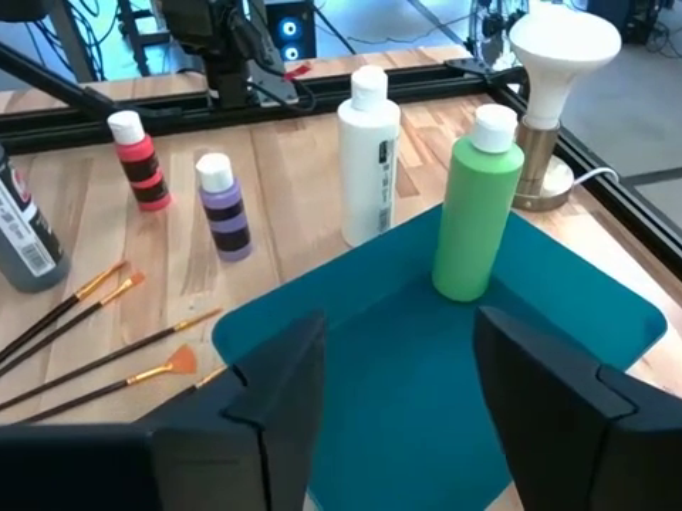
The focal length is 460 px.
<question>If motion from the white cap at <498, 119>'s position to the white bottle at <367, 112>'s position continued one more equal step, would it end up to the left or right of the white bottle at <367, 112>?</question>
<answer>left</answer>
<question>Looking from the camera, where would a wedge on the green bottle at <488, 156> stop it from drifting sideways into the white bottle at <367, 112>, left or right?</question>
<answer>left</answer>
